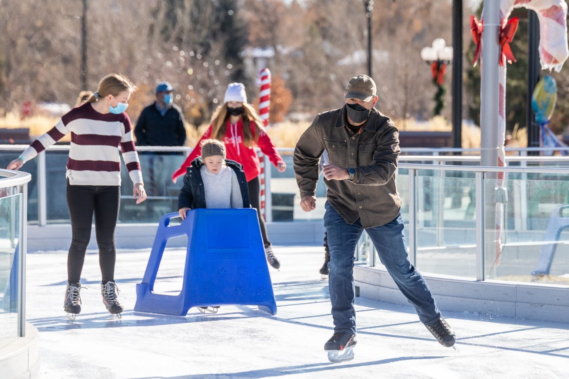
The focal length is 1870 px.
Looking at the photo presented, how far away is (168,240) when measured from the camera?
23984 millimetres

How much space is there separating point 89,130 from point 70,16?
66403 millimetres

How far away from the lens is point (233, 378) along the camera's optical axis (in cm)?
1019

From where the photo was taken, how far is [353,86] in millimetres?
10594

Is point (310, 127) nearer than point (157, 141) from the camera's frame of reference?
Yes

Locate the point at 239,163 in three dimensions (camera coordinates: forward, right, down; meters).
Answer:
(15.86, -0.38, -0.22)

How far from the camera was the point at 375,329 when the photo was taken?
516 inches

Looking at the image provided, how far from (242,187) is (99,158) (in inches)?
48.9

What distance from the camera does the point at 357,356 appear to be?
11344 mm

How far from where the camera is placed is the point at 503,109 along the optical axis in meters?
17.7

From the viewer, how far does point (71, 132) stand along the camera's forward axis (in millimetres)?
13594

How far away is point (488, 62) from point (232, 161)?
3925mm

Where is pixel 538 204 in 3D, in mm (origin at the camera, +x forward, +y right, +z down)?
(14070, 1910, 115)

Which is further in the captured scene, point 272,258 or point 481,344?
point 272,258

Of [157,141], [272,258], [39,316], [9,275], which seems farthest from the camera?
[157,141]

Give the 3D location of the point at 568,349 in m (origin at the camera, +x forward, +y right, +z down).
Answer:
(11.70, 1.77, 1.00)

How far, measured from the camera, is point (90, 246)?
23.2 metres

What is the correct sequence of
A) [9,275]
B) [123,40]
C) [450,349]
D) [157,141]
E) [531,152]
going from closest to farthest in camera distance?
[9,275] < [450,349] < [157,141] < [531,152] < [123,40]

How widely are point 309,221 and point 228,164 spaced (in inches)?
446

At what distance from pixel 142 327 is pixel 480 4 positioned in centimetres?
4954

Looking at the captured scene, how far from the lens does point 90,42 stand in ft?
261

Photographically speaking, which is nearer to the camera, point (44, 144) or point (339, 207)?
point (339, 207)

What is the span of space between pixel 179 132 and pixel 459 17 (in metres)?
4.16
